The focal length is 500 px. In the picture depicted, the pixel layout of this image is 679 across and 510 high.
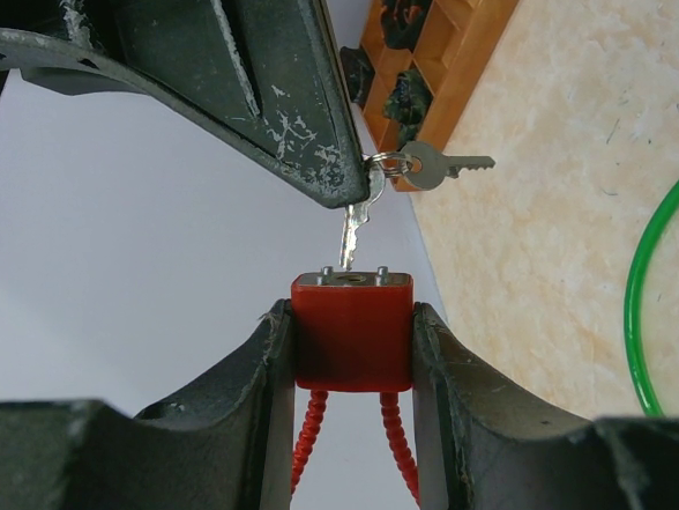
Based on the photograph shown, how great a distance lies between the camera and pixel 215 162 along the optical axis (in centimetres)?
78.3

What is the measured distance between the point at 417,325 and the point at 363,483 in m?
0.595

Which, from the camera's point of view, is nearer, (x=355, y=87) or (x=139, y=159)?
(x=139, y=159)

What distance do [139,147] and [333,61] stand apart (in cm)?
70.9

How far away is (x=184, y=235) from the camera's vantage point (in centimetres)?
72.4

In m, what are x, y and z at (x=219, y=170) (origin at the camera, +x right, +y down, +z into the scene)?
(-0.184, -0.131, 0.779)

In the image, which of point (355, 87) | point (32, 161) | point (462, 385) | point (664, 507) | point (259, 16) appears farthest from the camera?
point (355, 87)

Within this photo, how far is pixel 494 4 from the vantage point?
54.0cm

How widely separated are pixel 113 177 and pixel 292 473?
707 millimetres

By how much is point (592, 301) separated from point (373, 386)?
0.424 metres

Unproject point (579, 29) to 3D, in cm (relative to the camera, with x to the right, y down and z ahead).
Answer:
(22.9, -21.5, 46.4)

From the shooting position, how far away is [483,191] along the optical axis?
63.2cm

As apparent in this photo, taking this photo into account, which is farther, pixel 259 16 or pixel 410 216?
pixel 410 216

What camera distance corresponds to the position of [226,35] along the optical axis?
128 mm

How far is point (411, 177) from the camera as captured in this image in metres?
0.138

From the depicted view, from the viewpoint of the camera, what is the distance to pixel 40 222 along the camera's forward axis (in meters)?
0.683

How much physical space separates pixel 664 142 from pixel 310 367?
0.397m

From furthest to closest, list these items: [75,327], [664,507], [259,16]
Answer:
[75,327]
[259,16]
[664,507]

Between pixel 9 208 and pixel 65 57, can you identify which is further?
pixel 9 208

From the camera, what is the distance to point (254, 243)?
2.446ft

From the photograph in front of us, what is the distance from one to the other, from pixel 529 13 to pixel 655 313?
33.5 cm

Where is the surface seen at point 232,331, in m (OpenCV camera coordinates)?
(-0.145, 0.104, 0.687)

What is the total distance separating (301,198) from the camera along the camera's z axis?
2.612ft
